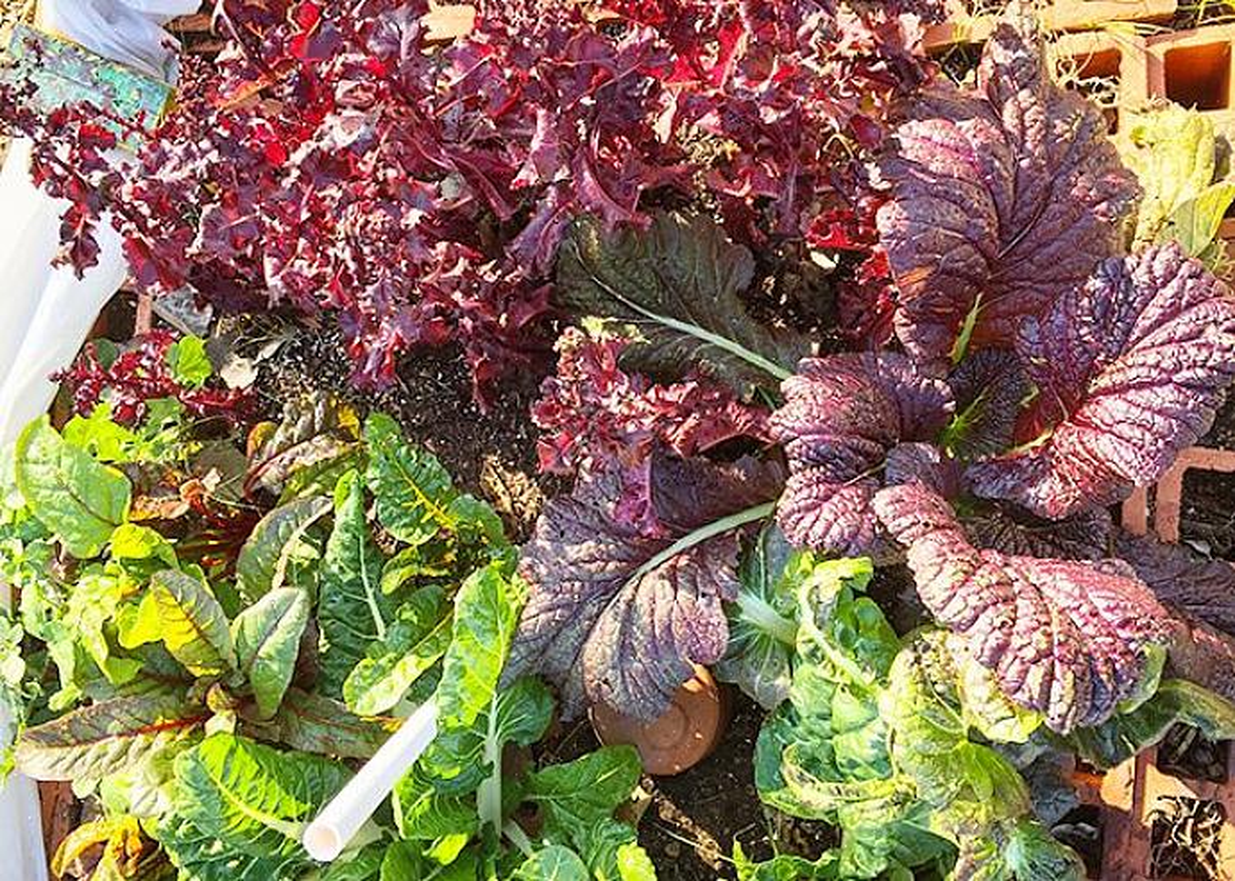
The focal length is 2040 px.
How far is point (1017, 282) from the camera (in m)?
1.540
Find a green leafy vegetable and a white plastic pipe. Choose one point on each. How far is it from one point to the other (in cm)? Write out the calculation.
Green leafy vegetable: pixel (675, 298), depth: about 163.6 cm
White plastic pipe: pixel (371, 786), depth: about 147.3 cm
Offset in the image plane: about 42.7 cm
Depth offset = 163.6 - 147.3 = 16.3 cm
Straight-line distance = sqrt(offset in the image plane^2 + depth offset^2) = sqrt(42.7^2 + 16.3^2) = 45.7 cm
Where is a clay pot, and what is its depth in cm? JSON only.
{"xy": [672, 727], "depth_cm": 170.5}
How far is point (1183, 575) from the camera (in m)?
1.543
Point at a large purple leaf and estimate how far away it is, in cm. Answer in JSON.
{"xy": [996, 201], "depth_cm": 148.6}
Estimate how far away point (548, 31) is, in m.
1.428
